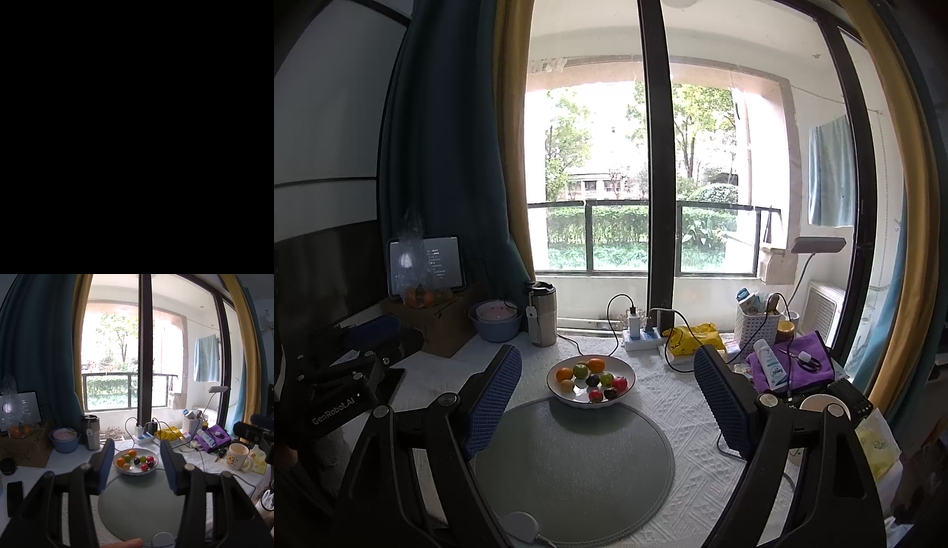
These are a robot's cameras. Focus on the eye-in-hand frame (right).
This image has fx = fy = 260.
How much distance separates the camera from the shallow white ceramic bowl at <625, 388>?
Approximately 47 cm

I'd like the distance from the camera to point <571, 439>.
Approximately 36 cm

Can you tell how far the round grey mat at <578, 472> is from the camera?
Approximately 29 cm

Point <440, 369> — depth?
Approximately 51 cm

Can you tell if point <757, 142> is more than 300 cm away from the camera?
No

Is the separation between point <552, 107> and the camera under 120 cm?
No

